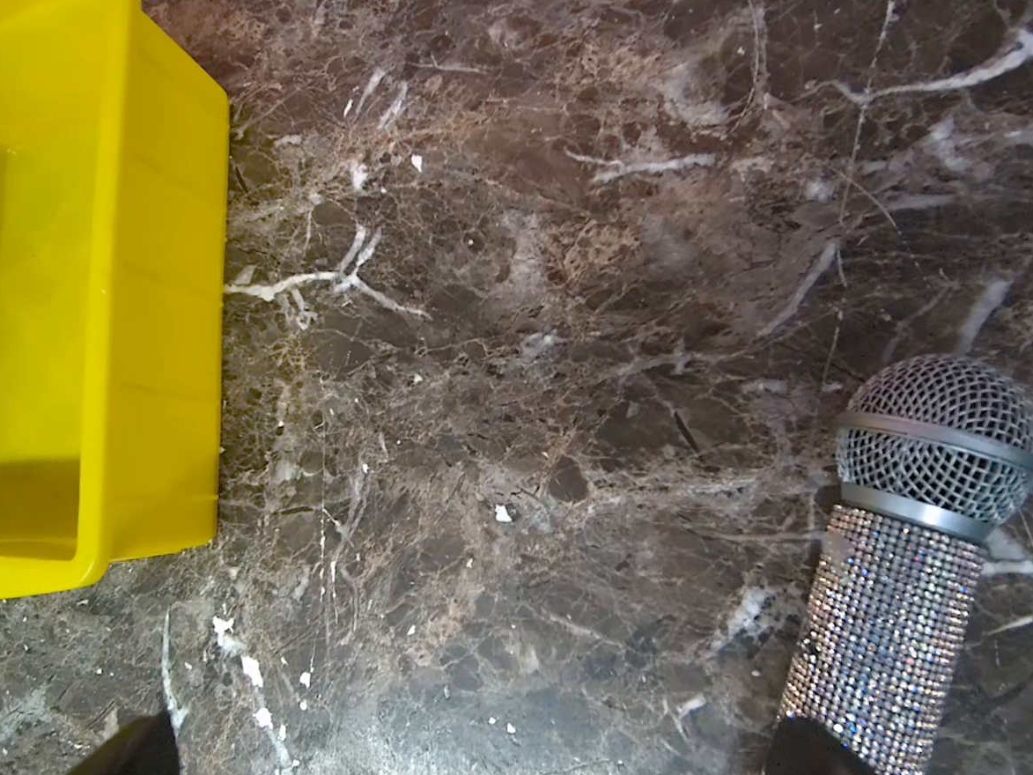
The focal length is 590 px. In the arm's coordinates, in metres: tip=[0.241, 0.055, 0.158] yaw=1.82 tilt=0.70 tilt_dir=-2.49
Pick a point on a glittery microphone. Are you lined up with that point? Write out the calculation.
Glittery microphone: pixel (890, 642)
Going straight down, the gripper lands at: (580, 606)
Offset right in the image ≈ 0.091 m
Offset up in the image ≈ 0.000 m
Image right, in the arm's axes = (cos(yaw), sin(yaw)) = (cos(1.82), sin(1.82)) = (-0.247, 0.969)
Image up, in the arm's axes = (-sin(yaw), cos(yaw)) = (-0.969, -0.247)
Move = offset right × image right + offset up × image up = 0.091 × (-0.247, 0.969) + 0.000 × (-0.969, -0.247) = (-0.022, 0.088) m
Goal = tip + move = (0.241, 0.055) + (-0.022, 0.088) = (0.219, 0.143) m
Distance to move = √((-0.022)² + 0.088²) = 0.091 m
Lined up (within 0.02 m)? 0.091 ≥ 0.02, so no
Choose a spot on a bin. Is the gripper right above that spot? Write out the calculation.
Bin: pixel (168, 276)
Going straight down, the gripper lands at: (580, 606)
Offset right in the image ≈ -0.163 m
Offset up in the image ≈ 0.127 m
Image right, in the arm's axes = (cos(yaw), sin(yaw)) = (cos(1.82), sin(1.82)) = (-0.247, 0.969)
Image up, in the arm's axes = (-sin(yaw), cos(yaw)) = (-0.969, -0.247)
Move = offset right × image right + offset up × image up = -0.163 × (-0.247, 0.969) + 0.127 × (-0.969, -0.247) = (-0.083, -0.189) m
Goal = tip + move = (0.241, 0.055) + (-0.083, -0.189) = (0.158, -0.134) m
Distance to move = √((-0.083)² + (-0.189)²) = 0.206 m
Lined up (within 0.02 m)? 0.206 ≥ 0.02, so no
